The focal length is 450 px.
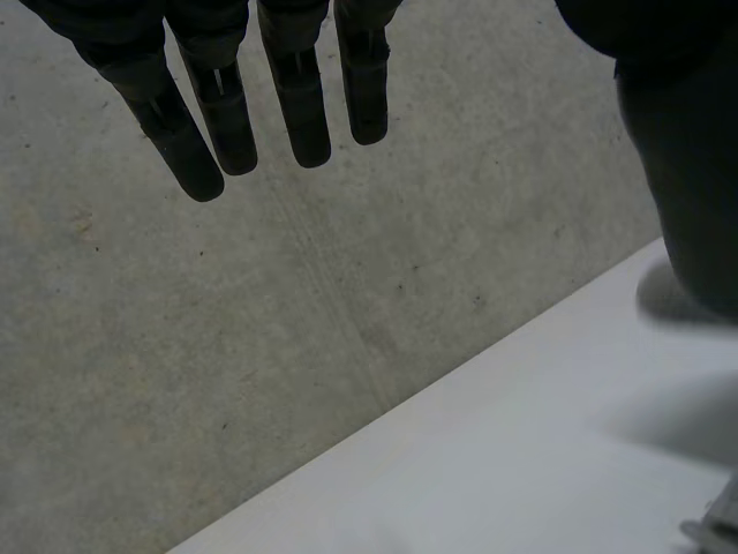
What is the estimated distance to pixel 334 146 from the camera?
0.675m

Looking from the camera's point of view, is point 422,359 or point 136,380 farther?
point 422,359

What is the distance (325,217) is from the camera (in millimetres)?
660

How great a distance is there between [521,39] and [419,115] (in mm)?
271

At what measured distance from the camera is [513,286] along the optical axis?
0.752 m

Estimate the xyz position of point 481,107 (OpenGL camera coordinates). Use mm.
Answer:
(189, 294, -766)

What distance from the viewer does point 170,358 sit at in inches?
22.65

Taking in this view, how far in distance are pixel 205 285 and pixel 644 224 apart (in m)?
0.796

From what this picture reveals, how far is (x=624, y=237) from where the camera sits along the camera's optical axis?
2.765ft

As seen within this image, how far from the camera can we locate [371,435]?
601 millimetres

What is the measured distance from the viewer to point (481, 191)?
750 mm

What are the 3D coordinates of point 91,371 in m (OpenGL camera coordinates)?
(-0.339, -0.110, -0.546)

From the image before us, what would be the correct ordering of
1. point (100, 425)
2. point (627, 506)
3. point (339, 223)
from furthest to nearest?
point (339, 223)
point (100, 425)
point (627, 506)

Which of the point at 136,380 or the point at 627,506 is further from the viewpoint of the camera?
the point at 136,380

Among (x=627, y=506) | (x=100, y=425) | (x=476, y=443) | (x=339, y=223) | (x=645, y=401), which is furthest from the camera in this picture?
(x=339, y=223)

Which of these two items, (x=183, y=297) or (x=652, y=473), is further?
(x=183, y=297)

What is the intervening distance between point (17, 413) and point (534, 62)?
94.0 cm

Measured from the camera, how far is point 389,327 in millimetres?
675

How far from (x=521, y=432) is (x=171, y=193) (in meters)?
0.511

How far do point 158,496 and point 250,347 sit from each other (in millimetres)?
211

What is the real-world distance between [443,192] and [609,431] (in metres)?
0.450

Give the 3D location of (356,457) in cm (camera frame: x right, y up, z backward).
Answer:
(-1.6, -21.7, -55.5)

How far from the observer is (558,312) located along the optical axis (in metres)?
0.728
